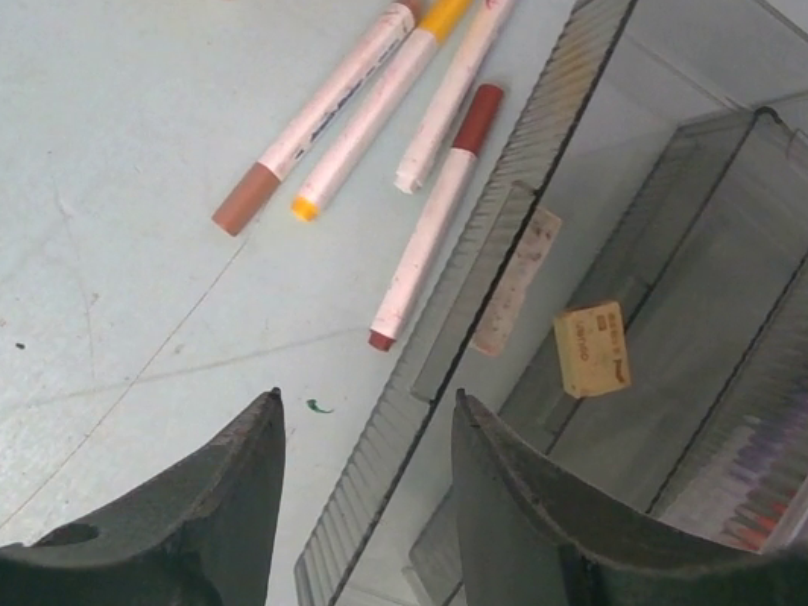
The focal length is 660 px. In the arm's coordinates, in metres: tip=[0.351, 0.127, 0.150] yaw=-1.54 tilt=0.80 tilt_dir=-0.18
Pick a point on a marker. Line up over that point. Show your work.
Marker: at (380, 41)
Spot straight below the gripper: (302, 334)
Offset right in the image ~ 0.031 m
Offset up in the image ~ 0.120 m
Image right, in the arm's axes = (cos(yaw), sin(yaw)) = (cos(-1.54), sin(-1.54)) = (0.031, -1.000)
Image up, in the arm's axes = (-sin(yaw), cos(yaw)) = (1.000, 0.031)
Move = offset right * image right + offset up * image up = 0.031 * (0.031, -1.000) + 0.120 * (1.000, 0.031) = (0.121, -0.027) m
Target = tip + move = (0.351, 0.127) + (0.121, -0.027) = (0.472, 0.100) m
Distance to move = sqrt(0.121**2 + (-0.027)**2) = 0.124 m
Lined up already (within 0.02 m)? 0.124 >= 0.02, so no
